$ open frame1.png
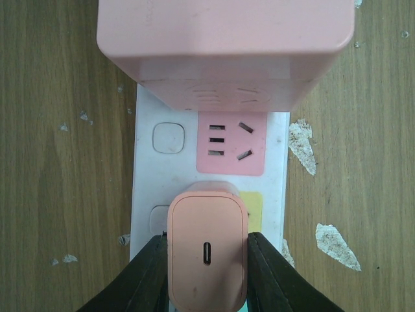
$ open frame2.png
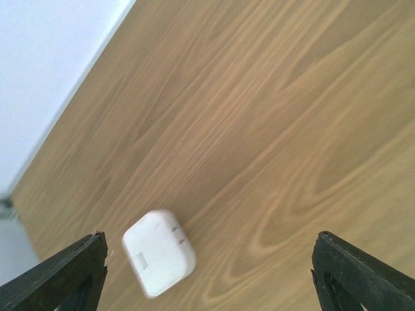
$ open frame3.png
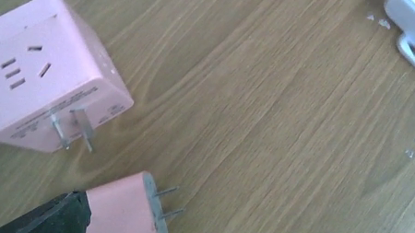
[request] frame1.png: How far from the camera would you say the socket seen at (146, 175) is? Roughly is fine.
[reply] 128 millimetres
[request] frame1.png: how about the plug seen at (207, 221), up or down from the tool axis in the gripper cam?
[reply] up
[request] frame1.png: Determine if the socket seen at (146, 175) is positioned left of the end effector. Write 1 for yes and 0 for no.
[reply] 1
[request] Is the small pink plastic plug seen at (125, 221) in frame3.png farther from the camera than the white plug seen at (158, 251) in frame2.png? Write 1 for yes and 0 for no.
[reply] 0
